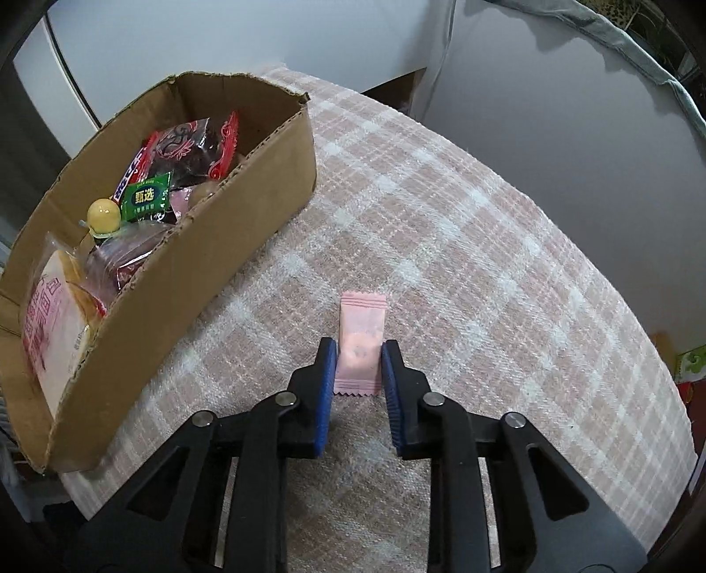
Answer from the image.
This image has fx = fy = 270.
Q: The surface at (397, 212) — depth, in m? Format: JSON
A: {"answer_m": 0.155}
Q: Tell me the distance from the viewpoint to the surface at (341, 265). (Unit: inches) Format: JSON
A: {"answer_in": 5.6}
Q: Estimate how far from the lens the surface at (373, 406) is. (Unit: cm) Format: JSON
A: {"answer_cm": 11.6}
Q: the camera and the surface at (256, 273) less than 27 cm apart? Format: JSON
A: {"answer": true}
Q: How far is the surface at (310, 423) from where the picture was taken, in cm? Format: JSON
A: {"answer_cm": 6.8}
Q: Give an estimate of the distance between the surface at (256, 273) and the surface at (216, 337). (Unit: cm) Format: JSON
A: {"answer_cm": 4.1}
